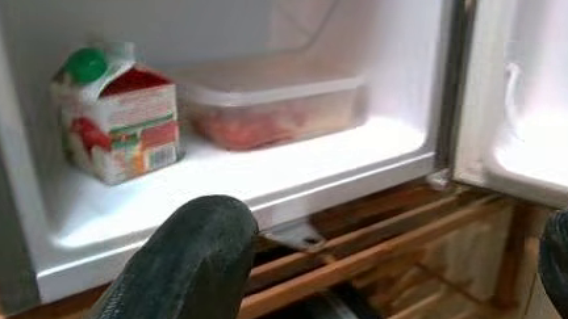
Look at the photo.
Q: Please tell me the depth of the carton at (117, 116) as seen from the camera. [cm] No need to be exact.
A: About 41 cm.
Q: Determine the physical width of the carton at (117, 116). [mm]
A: It measures about 95 mm.
